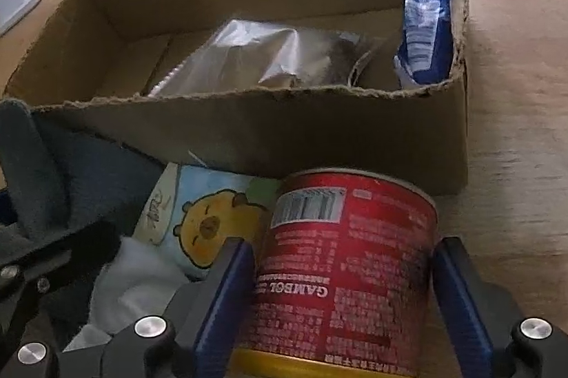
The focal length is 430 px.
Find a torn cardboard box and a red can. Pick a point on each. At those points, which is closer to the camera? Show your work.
Torn cardboard box: pixel (278, 124), depth ≈ 13.5 cm
Red can: pixel (355, 270), depth ≈ 10.4 cm
Depths: 10.4 < 13.5
Closer to the camera: red can
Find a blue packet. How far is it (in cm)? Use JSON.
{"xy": [428, 14], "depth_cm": 13.6}
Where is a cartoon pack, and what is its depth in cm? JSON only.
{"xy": [204, 227], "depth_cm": 15.9}
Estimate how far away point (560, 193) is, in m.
0.151
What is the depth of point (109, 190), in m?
0.173
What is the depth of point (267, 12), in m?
0.252
